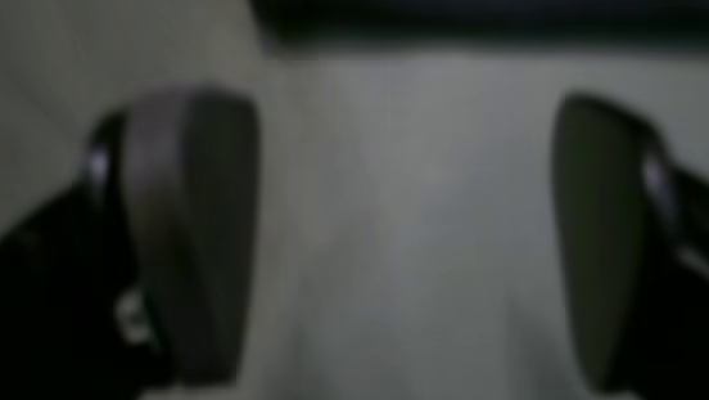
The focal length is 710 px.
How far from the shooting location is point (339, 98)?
176mm

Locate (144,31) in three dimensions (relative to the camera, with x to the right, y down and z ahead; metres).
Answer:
(-0.056, -0.045, 0.193)

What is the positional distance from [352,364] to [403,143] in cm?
5.5

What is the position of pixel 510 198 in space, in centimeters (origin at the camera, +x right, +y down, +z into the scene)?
(3.7, 0.0, 16.4)

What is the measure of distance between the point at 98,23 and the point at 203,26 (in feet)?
0.104

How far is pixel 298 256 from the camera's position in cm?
17.7

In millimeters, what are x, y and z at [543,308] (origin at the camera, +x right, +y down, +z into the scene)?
(44, 25, 161)

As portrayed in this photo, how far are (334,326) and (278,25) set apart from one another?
3.05 inches

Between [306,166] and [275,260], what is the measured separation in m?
0.025

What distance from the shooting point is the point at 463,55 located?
168 mm

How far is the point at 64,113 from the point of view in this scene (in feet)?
0.650

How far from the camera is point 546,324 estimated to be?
0.527 feet

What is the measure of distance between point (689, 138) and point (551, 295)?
1.85 inches

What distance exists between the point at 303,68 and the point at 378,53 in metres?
0.020

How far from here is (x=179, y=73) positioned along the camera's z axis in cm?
18.9

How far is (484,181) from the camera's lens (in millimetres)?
166

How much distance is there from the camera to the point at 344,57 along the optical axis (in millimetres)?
176

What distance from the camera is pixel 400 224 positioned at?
17.1cm

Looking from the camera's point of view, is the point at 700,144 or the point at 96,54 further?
the point at 96,54
